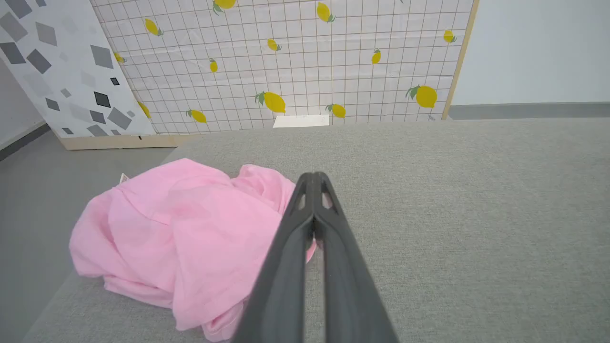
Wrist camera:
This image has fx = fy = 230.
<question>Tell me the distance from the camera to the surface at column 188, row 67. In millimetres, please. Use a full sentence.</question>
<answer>The surface at column 188, row 67 appears at a camera distance of 823 mm.</answer>
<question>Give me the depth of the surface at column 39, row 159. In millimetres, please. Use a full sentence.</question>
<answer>The range from the camera to the surface at column 39, row 159 is 1092 mm.</answer>
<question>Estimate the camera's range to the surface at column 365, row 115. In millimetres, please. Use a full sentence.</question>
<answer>The camera's distance to the surface at column 365, row 115 comes out to 887 mm.</answer>
